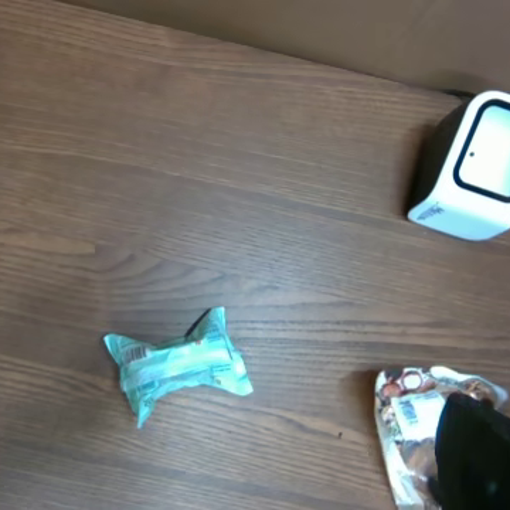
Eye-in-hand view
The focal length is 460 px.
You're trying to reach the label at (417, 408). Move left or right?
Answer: right
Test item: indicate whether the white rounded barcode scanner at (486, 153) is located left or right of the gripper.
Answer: right
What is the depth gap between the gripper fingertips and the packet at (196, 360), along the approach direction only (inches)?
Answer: around 10.0 in
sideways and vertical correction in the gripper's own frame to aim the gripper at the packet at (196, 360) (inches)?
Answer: right by 0.3 in; down by 7.4 in
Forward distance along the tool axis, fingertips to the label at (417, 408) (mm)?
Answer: around 238 mm
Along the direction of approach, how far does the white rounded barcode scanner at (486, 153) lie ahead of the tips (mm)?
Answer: around 353 mm
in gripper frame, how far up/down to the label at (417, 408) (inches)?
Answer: down by 9.1 in
